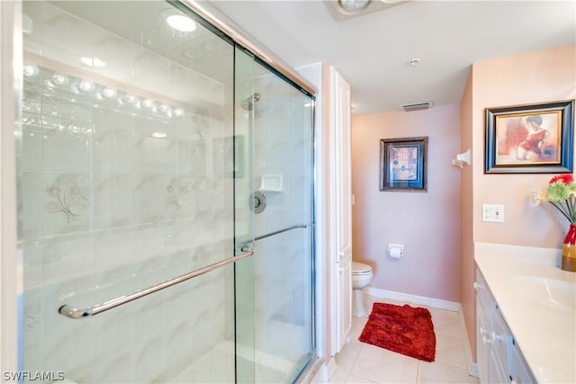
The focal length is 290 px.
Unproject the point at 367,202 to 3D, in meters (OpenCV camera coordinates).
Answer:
(0.93, 0.13, 3.34)

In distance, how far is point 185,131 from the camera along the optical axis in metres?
1.89

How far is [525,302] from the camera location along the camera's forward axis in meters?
1.16

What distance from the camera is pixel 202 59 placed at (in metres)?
1.79

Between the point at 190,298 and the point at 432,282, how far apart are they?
8.12 feet

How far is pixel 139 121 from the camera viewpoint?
165 cm

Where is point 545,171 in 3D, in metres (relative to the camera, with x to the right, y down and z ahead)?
(1.56, -0.12, 1.72)

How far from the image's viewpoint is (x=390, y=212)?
127 inches

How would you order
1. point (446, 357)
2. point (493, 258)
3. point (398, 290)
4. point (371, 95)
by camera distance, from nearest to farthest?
1. point (493, 258)
2. point (446, 357)
3. point (371, 95)
4. point (398, 290)

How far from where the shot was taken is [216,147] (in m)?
1.98

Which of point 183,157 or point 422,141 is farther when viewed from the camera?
point 422,141

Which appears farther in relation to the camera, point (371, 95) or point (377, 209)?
point (377, 209)

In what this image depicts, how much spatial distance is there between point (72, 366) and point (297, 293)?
4.36 ft

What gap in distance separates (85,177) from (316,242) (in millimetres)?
1416

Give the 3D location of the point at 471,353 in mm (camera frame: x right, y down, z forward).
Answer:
(1338, 1184, 2086)

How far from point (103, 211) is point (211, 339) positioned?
1.15 metres

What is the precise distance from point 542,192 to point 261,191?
5.57 feet

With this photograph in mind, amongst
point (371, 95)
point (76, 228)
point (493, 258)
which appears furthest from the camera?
point (371, 95)

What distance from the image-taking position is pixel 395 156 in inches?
125

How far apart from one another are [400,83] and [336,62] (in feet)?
2.29

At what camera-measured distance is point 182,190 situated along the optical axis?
1.87 m

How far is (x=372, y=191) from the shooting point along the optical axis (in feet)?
10.9

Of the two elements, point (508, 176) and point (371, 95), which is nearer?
point (508, 176)
